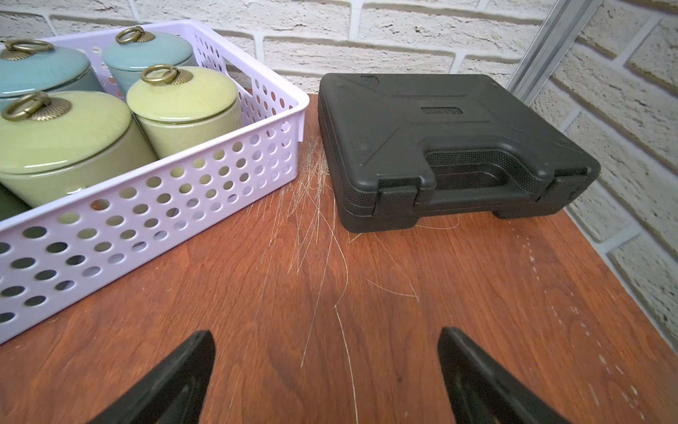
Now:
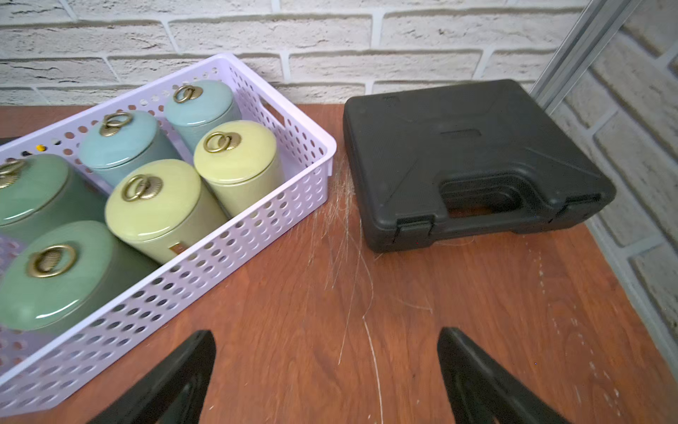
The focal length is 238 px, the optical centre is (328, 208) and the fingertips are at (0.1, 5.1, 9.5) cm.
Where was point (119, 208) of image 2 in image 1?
out of view
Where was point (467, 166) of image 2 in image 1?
[452, 136]
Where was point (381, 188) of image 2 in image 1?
[360, 149]
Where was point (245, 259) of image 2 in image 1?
[186, 234]
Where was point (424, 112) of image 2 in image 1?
[404, 89]
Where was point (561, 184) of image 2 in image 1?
[548, 156]
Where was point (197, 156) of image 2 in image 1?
[132, 89]
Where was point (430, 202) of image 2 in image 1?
[415, 165]
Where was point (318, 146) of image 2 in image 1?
[289, 104]
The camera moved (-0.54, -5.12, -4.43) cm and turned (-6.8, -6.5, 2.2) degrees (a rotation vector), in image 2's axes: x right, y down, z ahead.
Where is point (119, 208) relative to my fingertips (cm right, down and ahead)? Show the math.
Match in image 1: out of view, so can't triangulate
Depth by eye ≈ 20.2 cm
Right of the camera = (x - centre x) · depth / focal length = (119 - 328) · 20.2 / 238 = -17.7 cm
Down from the camera = (y - centre y) · depth / focal length = (208 - 208) · 20.2 / 238 = 0.0 cm
Offset = (right, down, depth) - fingertips = (-17.7, 0.0, 20.2) - (0.1, 5.1, 9.5) = (-17.8, -5.1, 10.7) cm
Between the fingers? no
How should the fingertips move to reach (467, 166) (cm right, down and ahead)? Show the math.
Match in image 1: (452, 136)
Lens distortion: small
Without the rotation = (452, 136) rotated by (6.8, 6.5, -2.2) degrees = (492, 91)
Shift in y = 91 - 166 = -75 px
Pixels from centre = 91 - 208 = -117 px
Depth = (focal length · move down - pixels from centre · move ahead) / shift = (238 · (-5.12) - (-117) · (-4.43)) / (-75) = (-1218.56 - 518.31) / (-75) = -1736.87 / (-75) = 23.2 cm
Right of the camera ≈ 13.6 cm
Down from the camera ≈ -3.8 cm
Offset = (right, down, depth) - fingertips = (13.6, -3.8, 23.2) - (0.1, 5.1, 9.5) = (13.5, -8.9, 13.7) cm
Between the fingers? no
